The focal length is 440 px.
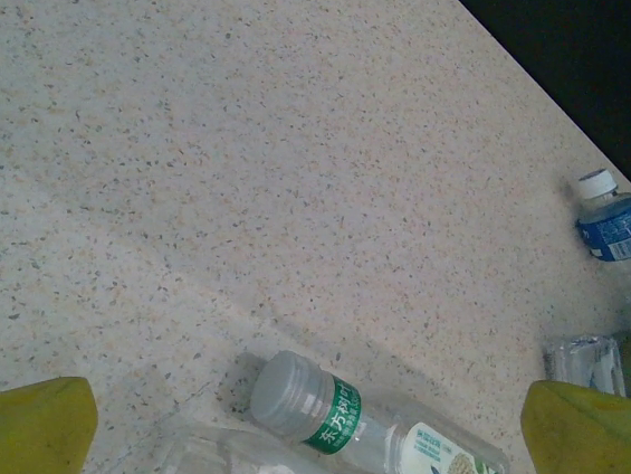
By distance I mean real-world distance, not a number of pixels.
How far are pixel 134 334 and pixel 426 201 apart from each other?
25.0cm

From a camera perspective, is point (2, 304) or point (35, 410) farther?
point (2, 304)

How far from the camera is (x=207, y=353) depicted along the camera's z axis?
0.245 metres

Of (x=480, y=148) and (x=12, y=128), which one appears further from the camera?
(x=480, y=148)

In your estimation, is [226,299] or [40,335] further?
[226,299]

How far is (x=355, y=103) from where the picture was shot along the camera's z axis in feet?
1.161

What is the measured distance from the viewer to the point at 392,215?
0.345m

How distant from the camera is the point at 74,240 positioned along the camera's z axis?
8.76 inches

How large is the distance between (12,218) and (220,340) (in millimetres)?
125

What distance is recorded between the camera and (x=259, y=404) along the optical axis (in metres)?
0.226

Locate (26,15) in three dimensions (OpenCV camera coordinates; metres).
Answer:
(-0.162, -0.124, 0.237)

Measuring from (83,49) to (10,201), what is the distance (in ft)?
0.329

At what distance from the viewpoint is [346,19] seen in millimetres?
372

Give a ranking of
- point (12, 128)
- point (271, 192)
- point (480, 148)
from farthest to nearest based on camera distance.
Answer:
point (480, 148)
point (271, 192)
point (12, 128)

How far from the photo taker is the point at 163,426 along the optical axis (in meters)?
0.224

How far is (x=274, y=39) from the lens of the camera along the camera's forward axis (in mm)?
325

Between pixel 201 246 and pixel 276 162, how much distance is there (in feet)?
0.268

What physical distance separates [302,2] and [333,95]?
81 mm

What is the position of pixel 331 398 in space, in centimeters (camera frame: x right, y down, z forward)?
(0.8, 8.4, 22.6)

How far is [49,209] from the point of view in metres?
0.220

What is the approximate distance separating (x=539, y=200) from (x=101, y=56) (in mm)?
424

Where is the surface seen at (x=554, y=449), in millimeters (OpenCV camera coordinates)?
(46, 41, 83)

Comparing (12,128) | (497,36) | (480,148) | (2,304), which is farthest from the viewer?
(497,36)
